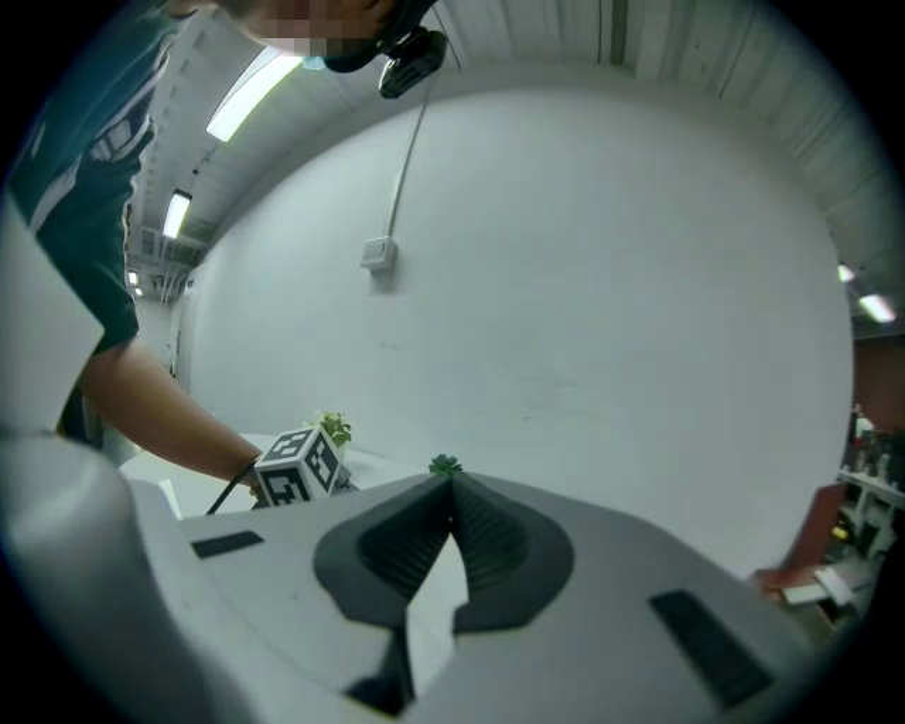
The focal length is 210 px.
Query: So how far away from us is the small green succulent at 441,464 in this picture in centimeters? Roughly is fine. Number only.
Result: 42
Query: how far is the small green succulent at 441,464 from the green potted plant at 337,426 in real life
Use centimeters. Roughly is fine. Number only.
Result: 25
